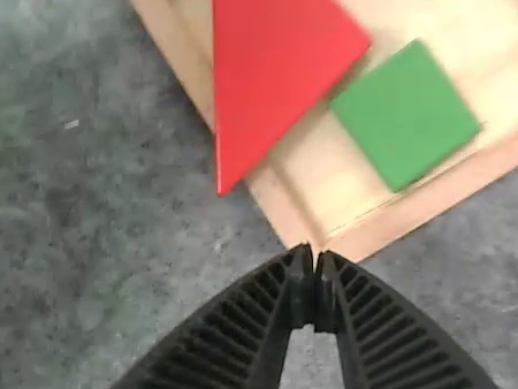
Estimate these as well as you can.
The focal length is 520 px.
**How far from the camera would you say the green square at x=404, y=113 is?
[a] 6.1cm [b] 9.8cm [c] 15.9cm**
c

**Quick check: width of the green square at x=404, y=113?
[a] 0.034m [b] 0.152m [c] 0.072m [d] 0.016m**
a

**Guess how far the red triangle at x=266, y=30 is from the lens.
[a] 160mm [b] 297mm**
a

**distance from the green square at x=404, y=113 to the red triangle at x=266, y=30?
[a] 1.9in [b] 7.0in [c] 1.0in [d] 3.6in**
a

